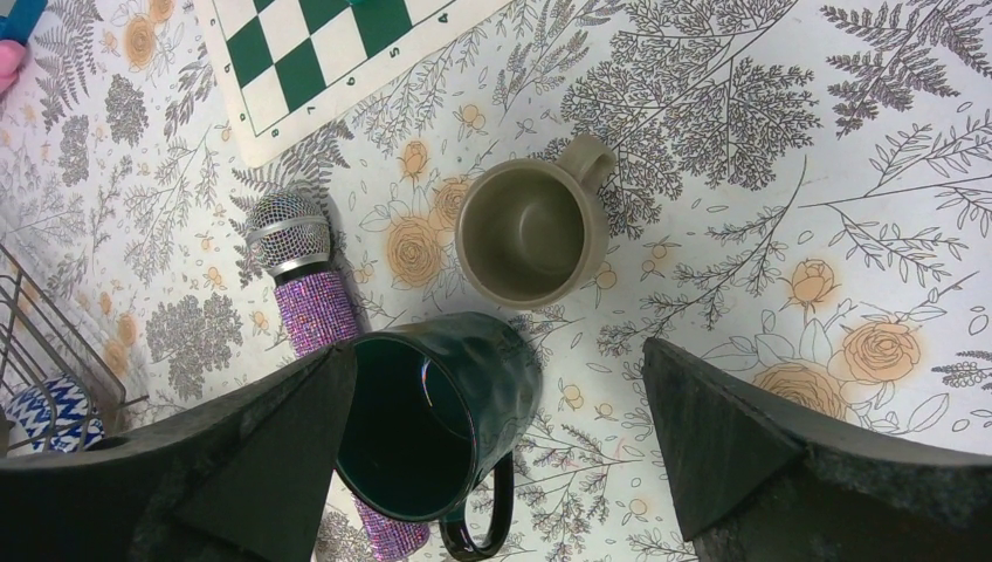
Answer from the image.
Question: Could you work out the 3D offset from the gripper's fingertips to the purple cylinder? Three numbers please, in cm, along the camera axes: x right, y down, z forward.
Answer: [-11.7, -1.8, 15.5]

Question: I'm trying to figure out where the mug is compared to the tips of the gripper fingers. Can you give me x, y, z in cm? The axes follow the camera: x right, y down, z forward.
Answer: [-4.2, 6.8, 14.7]

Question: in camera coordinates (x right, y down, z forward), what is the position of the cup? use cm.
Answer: [1.7, -2.9, 26.9]

